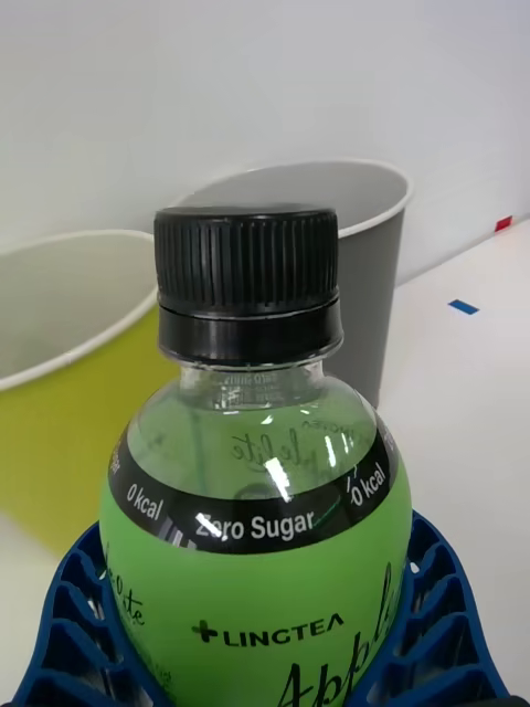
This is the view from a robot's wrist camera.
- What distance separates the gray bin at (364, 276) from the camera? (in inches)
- 12.6 inches
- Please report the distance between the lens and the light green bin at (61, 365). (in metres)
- 0.214 metres
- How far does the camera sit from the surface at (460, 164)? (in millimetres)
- 615 millimetres
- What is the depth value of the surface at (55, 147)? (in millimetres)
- 341 millimetres
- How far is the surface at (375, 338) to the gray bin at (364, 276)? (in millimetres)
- 77 millimetres
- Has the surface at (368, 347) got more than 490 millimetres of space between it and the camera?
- no
